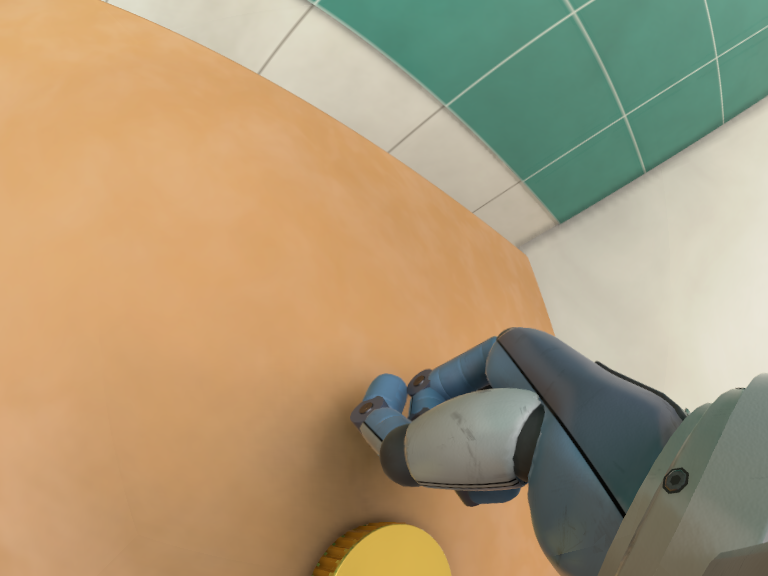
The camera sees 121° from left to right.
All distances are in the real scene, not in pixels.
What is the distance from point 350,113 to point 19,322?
0.625 metres

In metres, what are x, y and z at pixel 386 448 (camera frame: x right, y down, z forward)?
(0.001, 0.044, 0.094)

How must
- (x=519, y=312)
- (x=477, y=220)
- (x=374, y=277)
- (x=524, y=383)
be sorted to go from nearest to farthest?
(x=524, y=383), (x=374, y=277), (x=519, y=312), (x=477, y=220)

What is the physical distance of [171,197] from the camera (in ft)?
0.473

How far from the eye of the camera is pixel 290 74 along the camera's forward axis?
51.9cm

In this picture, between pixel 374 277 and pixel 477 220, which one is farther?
pixel 477 220

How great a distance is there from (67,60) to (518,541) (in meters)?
0.418

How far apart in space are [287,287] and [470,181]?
70.9 cm

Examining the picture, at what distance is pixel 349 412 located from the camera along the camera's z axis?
0.165 meters

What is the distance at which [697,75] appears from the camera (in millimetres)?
501

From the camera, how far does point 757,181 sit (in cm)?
53.2

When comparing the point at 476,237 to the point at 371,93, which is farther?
the point at 371,93

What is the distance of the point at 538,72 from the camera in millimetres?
544

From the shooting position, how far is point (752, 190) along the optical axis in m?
0.542

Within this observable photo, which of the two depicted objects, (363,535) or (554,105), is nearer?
(363,535)

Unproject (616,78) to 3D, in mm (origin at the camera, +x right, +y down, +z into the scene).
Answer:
(466, -420, 542)

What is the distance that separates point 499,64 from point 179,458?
67.7 centimetres

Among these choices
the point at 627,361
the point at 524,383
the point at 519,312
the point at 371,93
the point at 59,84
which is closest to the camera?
the point at 524,383

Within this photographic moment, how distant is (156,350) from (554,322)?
3.143 ft

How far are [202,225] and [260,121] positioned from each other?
0.335 feet

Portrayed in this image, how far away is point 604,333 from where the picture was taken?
790 mm

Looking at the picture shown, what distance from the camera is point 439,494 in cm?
17.9

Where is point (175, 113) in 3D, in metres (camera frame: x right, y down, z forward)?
(-0.116, -0.097, 0.164)
